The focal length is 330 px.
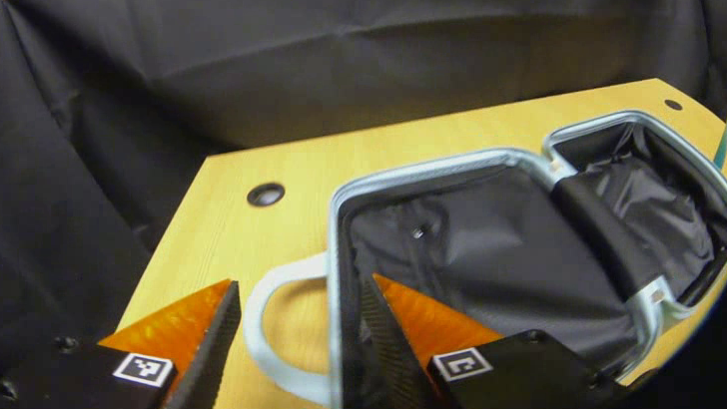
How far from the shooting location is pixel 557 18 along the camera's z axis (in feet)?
1.270

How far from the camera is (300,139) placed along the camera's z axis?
49.2 centimetres

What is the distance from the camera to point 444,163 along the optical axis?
0.963 ft

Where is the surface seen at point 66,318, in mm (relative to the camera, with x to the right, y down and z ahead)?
(-509, 285, 351)

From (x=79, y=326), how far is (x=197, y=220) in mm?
409

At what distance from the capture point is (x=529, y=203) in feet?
0.875

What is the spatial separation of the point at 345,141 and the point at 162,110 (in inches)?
12.09

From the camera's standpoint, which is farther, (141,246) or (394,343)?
(141,246)

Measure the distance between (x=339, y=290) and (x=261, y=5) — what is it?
1.343ft

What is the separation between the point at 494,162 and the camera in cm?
29.8

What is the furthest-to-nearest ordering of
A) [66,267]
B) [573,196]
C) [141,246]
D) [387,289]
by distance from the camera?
[141,246]
[66,267]
[573,196]
[387,289]

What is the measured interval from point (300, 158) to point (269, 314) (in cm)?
27.9

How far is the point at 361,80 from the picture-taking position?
1.425 feet

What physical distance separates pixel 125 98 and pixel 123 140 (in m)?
0.089

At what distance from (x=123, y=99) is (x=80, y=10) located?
0.201 metres

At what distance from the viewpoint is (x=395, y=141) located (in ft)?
1.515

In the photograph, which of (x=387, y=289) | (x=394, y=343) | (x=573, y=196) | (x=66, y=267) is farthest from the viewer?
(x=66, y=267)

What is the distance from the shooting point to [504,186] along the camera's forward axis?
287mm

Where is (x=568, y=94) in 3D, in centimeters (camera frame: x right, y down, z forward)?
(42.7, -21.7, 50.4)

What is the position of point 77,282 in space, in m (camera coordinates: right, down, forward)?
(-0.480, 0.195, 0.374)

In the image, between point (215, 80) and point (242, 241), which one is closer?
point (242, 241)

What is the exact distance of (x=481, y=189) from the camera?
0.289 meters
